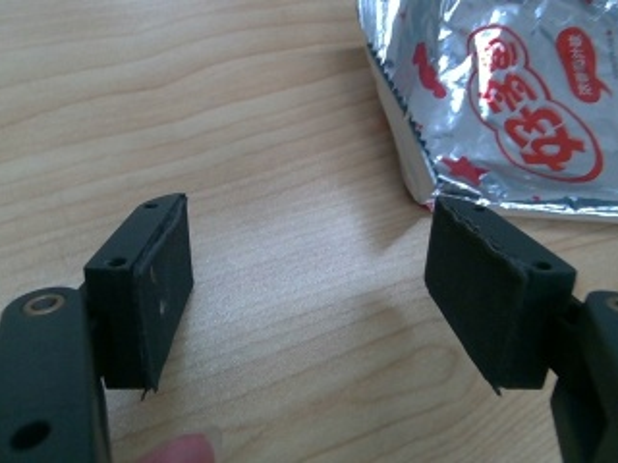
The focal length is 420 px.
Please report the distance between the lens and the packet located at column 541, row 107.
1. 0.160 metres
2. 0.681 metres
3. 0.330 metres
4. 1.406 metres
1. 0.160 metres
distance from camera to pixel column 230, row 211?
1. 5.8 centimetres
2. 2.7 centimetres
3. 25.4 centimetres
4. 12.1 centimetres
4. 12.1 centimetres
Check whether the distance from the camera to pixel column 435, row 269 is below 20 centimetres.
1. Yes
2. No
1. Yes
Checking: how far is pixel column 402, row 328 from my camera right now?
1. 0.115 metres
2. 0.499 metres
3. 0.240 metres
1. 0.115 metres
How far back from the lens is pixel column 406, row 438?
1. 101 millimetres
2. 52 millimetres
1. 101 millimetres
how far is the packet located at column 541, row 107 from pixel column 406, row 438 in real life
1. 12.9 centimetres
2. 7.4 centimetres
1. 12.9 centimetres
